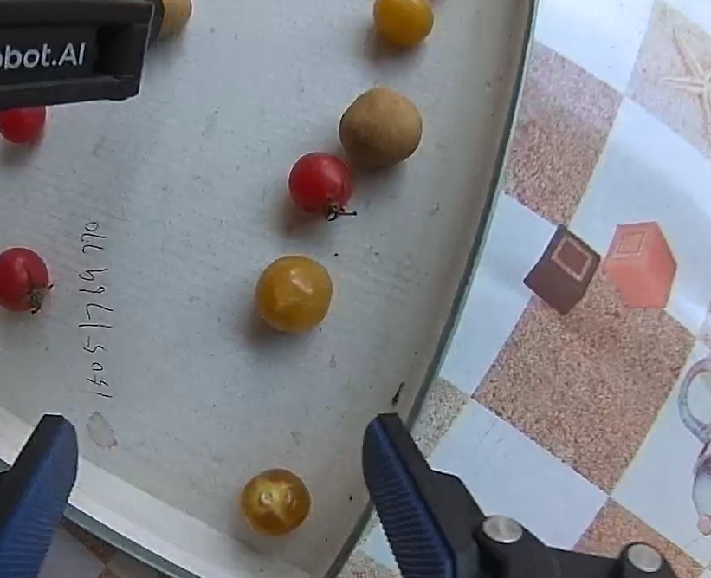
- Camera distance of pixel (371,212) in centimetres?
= 17.4
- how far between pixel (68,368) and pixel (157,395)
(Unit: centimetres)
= 3.6
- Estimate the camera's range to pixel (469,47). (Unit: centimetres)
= 18.0
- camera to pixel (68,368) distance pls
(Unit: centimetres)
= 16.9
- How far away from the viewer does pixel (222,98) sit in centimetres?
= 17.9
